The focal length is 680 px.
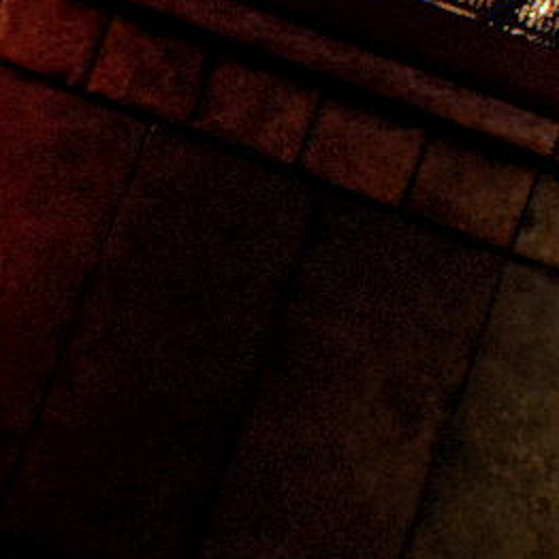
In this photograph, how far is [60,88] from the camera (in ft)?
22.5

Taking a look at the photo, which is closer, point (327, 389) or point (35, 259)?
point (35, 259)

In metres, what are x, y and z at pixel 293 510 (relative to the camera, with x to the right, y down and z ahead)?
(0.08, 2.29, 7.68)

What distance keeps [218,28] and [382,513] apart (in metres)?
5.30

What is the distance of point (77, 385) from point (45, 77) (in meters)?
3.28

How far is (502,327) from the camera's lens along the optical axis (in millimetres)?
7747

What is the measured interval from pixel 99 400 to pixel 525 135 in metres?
5.23

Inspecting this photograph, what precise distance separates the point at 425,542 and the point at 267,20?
18.5 feet

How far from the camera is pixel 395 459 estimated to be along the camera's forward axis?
7761 millimetres

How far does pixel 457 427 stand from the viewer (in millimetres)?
7815

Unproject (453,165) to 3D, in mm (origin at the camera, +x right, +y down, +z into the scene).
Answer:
(1811, -1271, 7468)

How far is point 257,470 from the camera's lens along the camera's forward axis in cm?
759

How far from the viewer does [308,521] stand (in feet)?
25.3

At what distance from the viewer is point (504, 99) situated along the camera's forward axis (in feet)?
25.2

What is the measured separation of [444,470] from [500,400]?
36.6 inches

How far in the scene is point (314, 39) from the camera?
274 inches

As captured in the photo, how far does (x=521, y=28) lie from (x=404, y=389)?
414 centimetres

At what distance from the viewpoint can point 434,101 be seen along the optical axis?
7.20m

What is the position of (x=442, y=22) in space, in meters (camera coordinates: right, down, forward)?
(1.79, -2.88, 7.49)

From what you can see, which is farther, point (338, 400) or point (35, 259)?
point (338, 400)

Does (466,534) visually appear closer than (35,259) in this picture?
No
